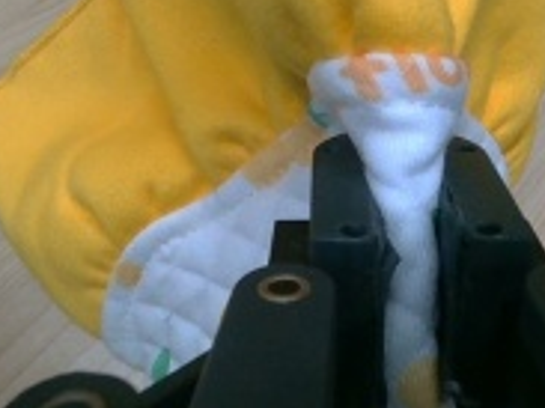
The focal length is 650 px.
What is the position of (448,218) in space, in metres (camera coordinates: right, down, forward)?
(0.023, 0.002, 0.082)

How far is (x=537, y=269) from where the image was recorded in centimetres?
7.2

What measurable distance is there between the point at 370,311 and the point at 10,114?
0.449 feet

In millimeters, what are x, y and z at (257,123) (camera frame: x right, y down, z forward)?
(-3, -16, 124)

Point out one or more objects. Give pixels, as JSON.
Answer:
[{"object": "cloth", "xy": [323, 16]}]

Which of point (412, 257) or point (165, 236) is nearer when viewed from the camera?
point (412, 257)

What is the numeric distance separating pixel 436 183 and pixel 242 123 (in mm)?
50

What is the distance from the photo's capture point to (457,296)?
78 mm

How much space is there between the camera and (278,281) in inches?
2.94

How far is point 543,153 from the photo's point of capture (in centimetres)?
24.9

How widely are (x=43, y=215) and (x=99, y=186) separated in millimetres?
23

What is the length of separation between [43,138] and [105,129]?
0.068ft

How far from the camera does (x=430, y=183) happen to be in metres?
0.086

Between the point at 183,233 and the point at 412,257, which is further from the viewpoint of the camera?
the point at 183,233

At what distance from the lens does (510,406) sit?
0.078 meters

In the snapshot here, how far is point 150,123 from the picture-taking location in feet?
0.533

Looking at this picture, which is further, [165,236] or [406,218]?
[165,236]

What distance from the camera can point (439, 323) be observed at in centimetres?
8.4
